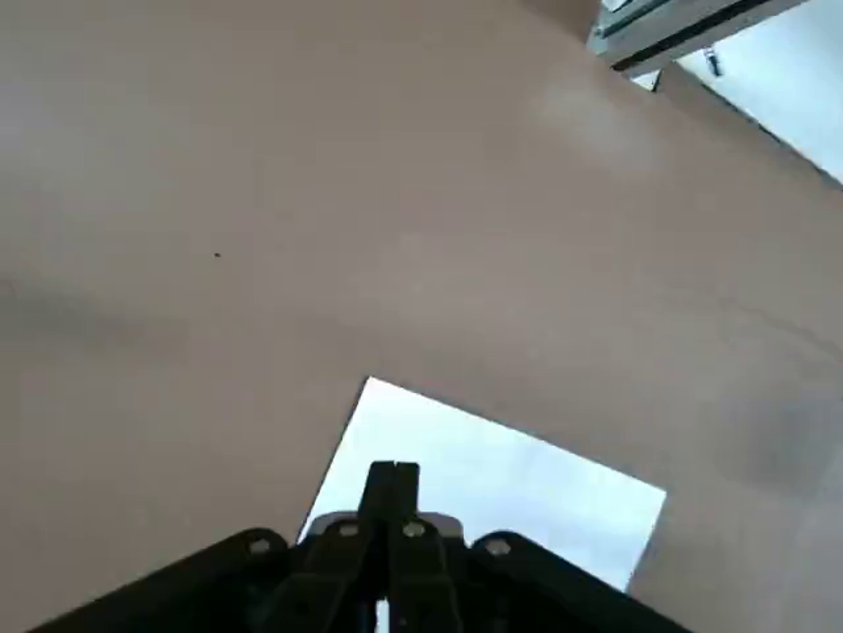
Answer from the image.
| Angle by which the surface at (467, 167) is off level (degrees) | 0 |
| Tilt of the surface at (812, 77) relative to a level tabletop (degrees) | 3 |
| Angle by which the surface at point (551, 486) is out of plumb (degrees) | 89 |
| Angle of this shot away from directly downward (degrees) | 18 |
